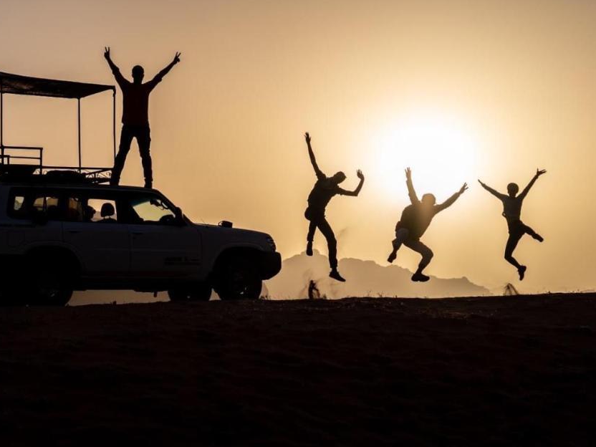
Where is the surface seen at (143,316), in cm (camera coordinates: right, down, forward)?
(-222, 133, 1480)

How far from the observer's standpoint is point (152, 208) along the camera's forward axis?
1719cm

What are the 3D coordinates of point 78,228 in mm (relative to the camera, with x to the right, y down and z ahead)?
(-3465, 72, 16264)

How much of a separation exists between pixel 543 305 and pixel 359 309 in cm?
350

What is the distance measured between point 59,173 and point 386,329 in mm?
5905

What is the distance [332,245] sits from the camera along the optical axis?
20997mm

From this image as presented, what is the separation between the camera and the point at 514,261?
2210 cm

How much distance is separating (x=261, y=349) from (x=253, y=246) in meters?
5.65

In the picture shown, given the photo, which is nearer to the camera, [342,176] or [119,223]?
[119,223]

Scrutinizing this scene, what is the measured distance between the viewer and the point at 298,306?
1702cm

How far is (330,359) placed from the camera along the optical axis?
12487 millimetres

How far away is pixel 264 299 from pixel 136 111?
14.2ft

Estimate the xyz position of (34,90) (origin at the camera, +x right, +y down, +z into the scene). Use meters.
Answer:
(-5.61, -2.83, 21.98)

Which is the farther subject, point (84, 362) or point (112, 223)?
point (112, 223)

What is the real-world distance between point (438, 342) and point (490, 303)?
15.5 ft

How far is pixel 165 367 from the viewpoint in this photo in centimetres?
1141

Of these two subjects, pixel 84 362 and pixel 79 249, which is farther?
pixel 79 249

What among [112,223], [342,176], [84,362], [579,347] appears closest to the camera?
[84,362]

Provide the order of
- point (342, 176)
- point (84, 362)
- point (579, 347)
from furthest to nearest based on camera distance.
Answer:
1. point (342, 176)
2. point (579, 347)
3. point (84, 362)

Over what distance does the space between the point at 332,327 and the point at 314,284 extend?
728cm

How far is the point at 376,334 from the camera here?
46.3 feet

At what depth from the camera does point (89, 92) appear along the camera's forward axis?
22263 mm

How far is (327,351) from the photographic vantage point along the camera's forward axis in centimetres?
1285
